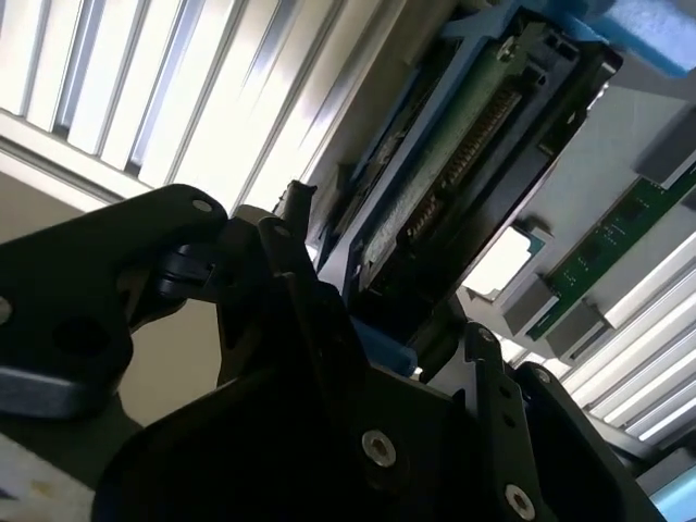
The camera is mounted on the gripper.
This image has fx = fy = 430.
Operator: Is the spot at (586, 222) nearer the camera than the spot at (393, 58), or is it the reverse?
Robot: the spot at (393, 58)
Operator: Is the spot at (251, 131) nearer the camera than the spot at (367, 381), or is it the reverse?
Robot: the spot at (367, 381)
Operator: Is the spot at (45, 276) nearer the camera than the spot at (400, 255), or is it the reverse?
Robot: the spot at (45, 276)
